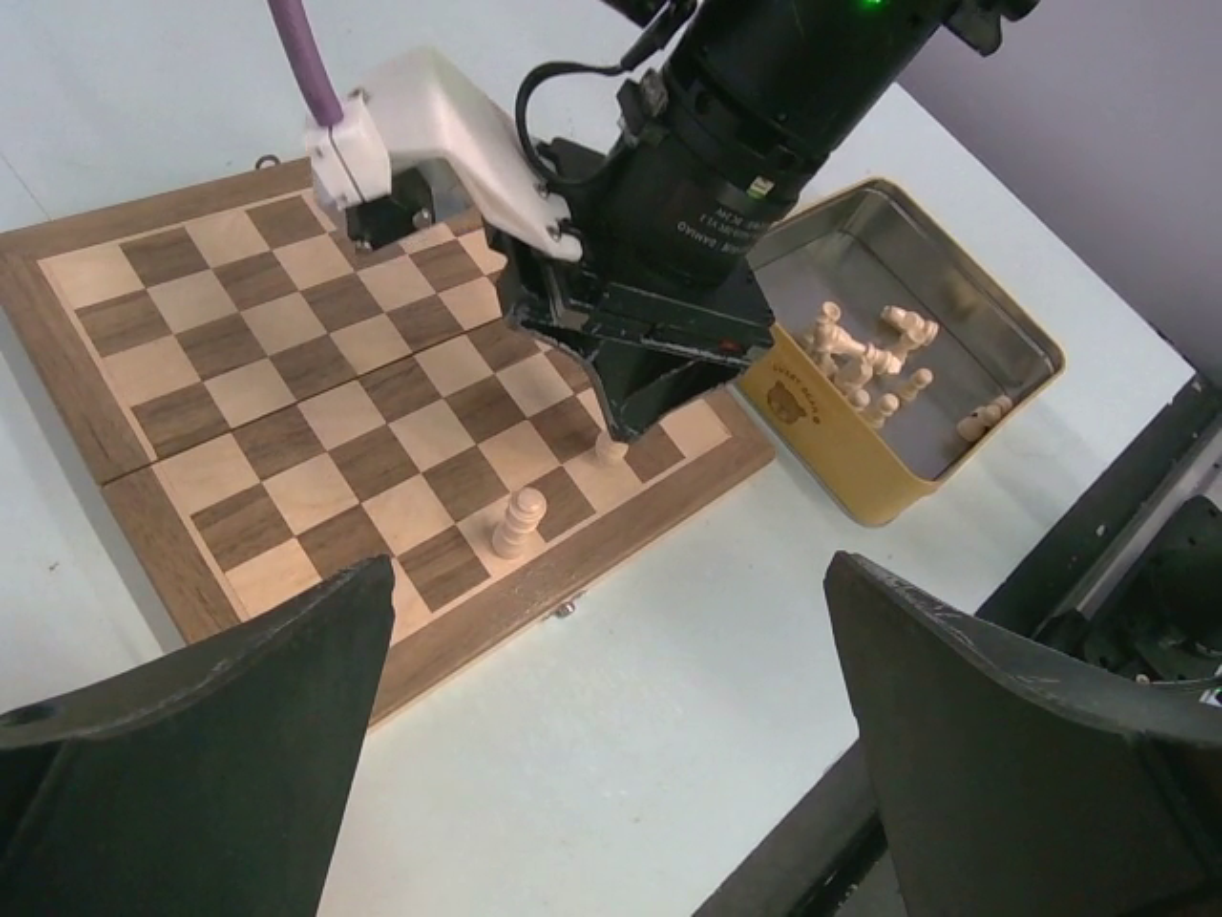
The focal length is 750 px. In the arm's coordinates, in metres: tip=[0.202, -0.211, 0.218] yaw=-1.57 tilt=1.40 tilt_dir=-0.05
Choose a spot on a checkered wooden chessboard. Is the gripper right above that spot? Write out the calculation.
Checkered wooden chessboard: pixel (291, 405)
Where the gripper would land: (479, 729)
Gap right in the picture ≈ -0.102 m
Gap up in the picture ≈ 0.135 m
Picture right, in the arm's axes = (cos(yaw), sin(yaw)) = (cos(-1.57), sin(-1.57)) = (0.001, -1.000)
Picture up, in the arm's axes = (-sin(yaw), cos(yaw)) = (1.000, 0.001)
Move = gap right × picture right + gap up × picture up = -0.102 × (0.001, -1.000) + 0.135 × (1.000, 0.001) = (0.135, 0.102) m
Target = tip + move = (0.202, -0.211) + (0.135, 0.102) = (0.337, -0.109) m
Distance to move = √(0.135² + 0.102²) = 0.169 m
Lined up (within 0.02 m)? 0.169 ≥ 0.02, so no
